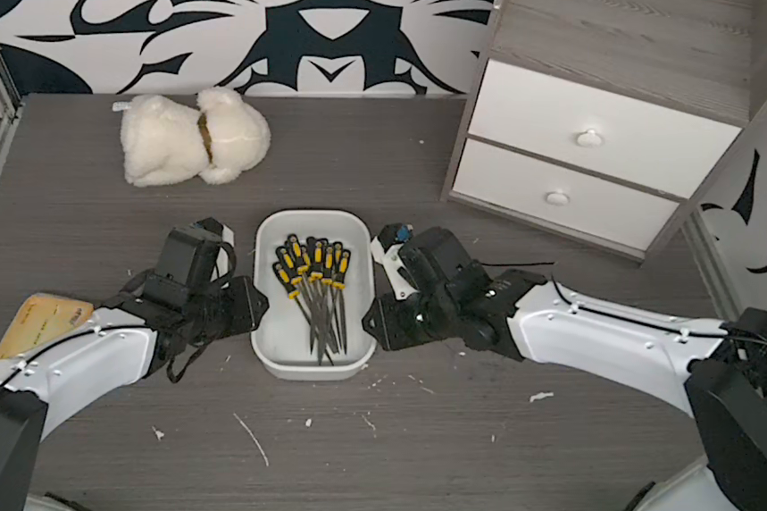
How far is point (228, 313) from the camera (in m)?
0.80
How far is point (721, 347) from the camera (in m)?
0.49
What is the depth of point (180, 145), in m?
1.02
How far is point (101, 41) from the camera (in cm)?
117.3
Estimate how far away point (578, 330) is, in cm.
57.1
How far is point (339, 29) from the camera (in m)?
1.16
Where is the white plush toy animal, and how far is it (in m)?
(164, 141), 1.010 m
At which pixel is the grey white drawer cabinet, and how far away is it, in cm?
(625, 53), 84.4 cm
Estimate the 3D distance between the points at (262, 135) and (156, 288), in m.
0.41
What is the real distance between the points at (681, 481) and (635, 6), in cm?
58.8
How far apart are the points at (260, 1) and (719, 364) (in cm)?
84.0
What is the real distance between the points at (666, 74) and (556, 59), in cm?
13.2
